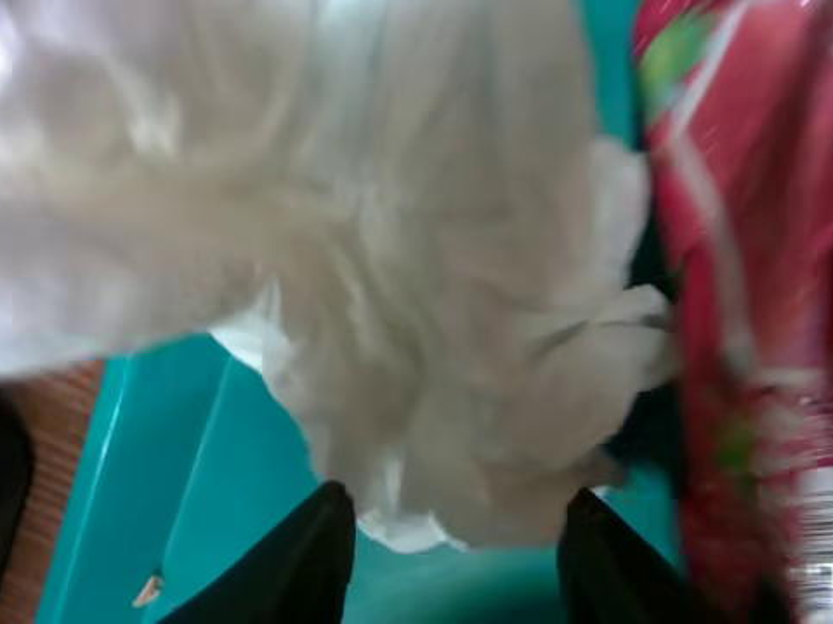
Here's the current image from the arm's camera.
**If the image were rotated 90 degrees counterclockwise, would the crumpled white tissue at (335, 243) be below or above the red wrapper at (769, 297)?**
Below.

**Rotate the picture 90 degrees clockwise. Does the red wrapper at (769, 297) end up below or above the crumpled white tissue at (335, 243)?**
Below.

